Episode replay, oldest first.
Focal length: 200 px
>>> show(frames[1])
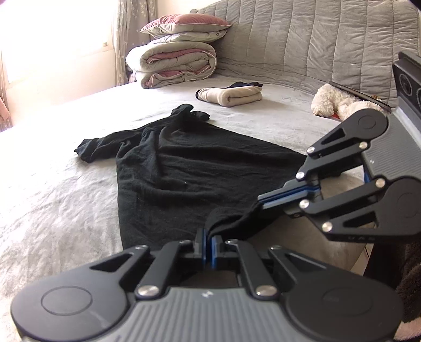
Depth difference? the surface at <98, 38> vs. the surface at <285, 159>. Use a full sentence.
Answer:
Relative to the camera, the surface at <98, 38> is deeper than the surface at <285, 159> by 153.2 cm.
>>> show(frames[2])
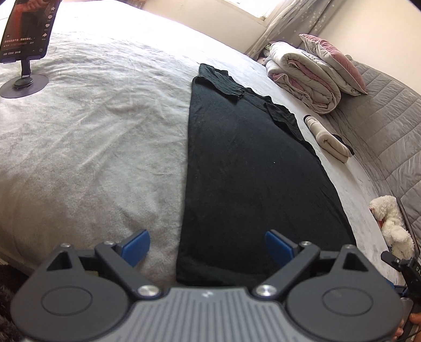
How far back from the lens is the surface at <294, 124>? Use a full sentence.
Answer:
Seen from the camera, the surface at <294, 124> lies at a depth of 57.8 cm.
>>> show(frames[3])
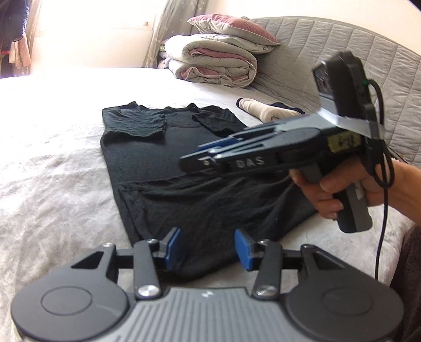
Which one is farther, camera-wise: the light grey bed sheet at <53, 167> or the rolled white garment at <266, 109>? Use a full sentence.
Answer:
Measured from the camera, the farther of the light grey bed sheet at <53, 167> and the rolled white garment at <266, 109> is the rolled white garment.
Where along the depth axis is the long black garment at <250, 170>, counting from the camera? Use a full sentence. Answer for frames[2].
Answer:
From the lens, the long black garment at <250, 170> is about 27.6 cm away.
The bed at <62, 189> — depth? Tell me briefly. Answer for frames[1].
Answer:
The bed at <62, 189> is at a depth of 29.4 cm.
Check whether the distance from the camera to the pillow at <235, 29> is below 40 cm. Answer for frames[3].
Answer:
no
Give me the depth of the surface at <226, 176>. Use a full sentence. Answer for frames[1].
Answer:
Measured from the camera, the surface at <226, 176> is 30.4 cm away.
